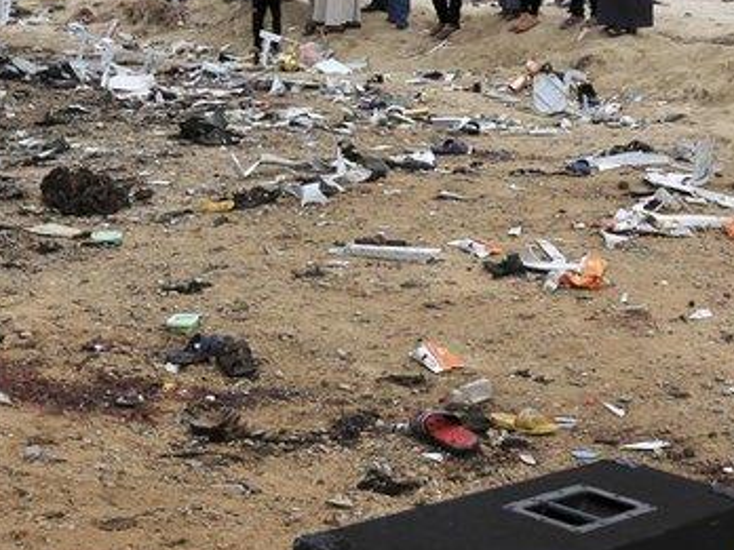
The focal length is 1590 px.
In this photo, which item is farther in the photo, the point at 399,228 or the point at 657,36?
the point at 657,36

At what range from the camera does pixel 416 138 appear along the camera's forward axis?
1026 centimetres

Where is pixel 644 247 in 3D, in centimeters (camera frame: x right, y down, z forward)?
(127, -13, 733)

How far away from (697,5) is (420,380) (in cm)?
1155

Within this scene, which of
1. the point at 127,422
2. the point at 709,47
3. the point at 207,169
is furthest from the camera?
the point at 709,47

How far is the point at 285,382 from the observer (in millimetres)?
5468

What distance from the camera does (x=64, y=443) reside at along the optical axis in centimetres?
477

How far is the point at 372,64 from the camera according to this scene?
14.0 meters

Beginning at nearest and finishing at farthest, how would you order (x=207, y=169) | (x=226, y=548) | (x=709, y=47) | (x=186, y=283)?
(x=226, y=548)
(x=186, y=283)
(x=207, y=169)
(x=709, y=47)

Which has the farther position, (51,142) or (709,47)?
(709,47)

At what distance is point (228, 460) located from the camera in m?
4.73

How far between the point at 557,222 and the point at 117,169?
277 cm

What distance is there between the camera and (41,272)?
6899 millimetres

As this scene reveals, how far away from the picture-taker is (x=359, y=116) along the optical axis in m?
11.0

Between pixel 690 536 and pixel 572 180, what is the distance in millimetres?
5973

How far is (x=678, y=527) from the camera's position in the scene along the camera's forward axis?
290 centimetres

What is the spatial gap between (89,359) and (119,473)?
115 cm

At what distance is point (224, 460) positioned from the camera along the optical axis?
473cm

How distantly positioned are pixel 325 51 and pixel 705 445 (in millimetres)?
9831

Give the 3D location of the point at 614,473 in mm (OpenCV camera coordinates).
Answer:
(503, 403, 3247)

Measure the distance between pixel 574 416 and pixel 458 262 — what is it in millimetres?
1973

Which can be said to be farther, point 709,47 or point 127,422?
point 709,47

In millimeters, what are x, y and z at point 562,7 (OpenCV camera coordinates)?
(1818, -2500, 14904)
